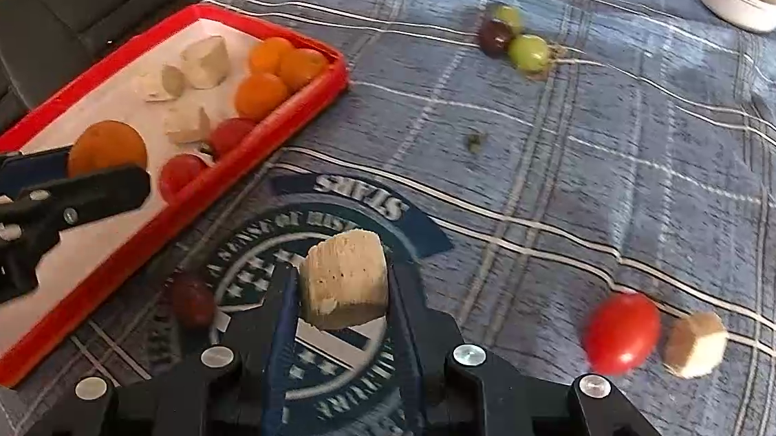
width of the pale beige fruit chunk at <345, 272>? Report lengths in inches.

1 in

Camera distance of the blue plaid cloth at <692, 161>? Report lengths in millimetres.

186 mm

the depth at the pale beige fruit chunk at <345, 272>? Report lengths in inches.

4 in

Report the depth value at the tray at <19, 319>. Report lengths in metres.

0.20 m

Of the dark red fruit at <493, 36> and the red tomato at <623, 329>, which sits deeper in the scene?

the dark red fruit

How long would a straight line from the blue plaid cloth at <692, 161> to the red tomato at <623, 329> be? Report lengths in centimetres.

14 cm

